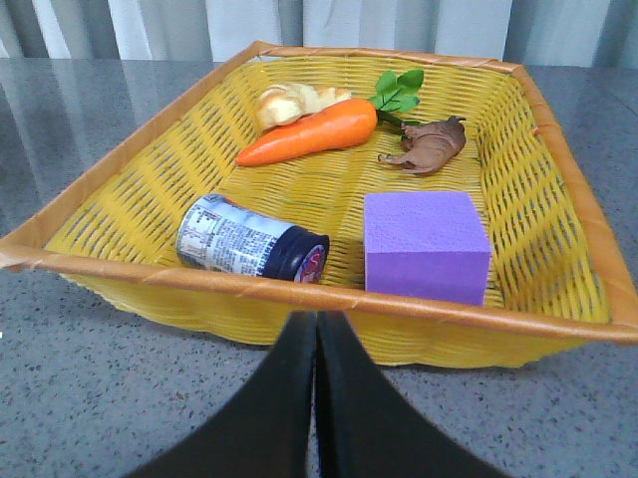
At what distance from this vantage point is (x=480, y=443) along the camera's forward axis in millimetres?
232

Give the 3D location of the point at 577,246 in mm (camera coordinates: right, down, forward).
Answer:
(135, 10, 256)

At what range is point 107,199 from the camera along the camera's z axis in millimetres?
287

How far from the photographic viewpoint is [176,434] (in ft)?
0.769

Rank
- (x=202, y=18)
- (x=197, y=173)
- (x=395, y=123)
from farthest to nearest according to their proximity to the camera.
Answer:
(x=202, y=18), (x=395, y=123), (x=197, y=173)

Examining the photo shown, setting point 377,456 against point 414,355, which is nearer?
point 377,456

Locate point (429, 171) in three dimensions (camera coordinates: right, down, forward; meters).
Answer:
(0.095, -0.047, 0.412)

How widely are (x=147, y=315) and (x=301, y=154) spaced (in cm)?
23.0

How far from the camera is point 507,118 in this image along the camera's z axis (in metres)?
0.445

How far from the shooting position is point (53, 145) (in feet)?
1.592

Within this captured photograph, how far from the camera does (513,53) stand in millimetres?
695

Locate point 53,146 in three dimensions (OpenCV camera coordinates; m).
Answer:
(-0.256, -0.079, 0.483)

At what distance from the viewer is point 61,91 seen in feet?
1.984

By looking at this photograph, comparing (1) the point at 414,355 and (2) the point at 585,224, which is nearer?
(1) the point at 414,355

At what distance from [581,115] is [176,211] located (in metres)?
0.457

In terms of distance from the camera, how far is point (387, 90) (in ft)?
1.578

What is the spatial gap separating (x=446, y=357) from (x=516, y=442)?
0.050m

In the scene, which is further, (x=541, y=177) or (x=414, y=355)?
(x=541, y=177)

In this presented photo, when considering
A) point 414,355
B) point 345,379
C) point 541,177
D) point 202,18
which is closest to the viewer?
point 345,379

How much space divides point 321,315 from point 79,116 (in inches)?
20.83

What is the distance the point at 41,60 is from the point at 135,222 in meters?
0.535

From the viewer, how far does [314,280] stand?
11.32 inches

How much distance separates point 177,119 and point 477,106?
0.995ft
